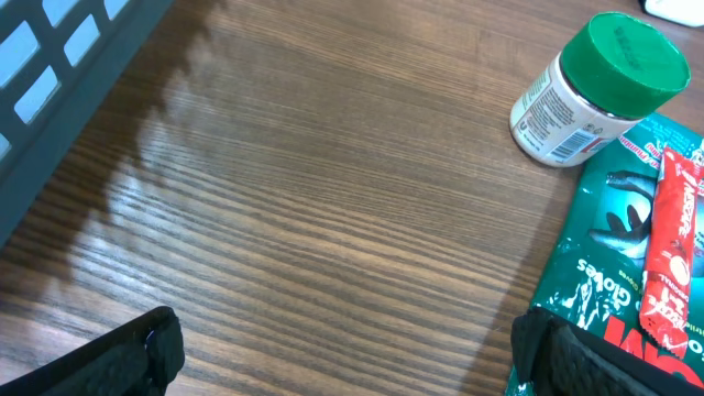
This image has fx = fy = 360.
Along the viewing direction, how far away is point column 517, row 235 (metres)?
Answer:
0.234
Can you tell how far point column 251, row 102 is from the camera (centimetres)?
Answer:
24.0
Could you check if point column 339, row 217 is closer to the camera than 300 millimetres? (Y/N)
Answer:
Y
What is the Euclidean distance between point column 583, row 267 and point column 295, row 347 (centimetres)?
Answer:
17.4
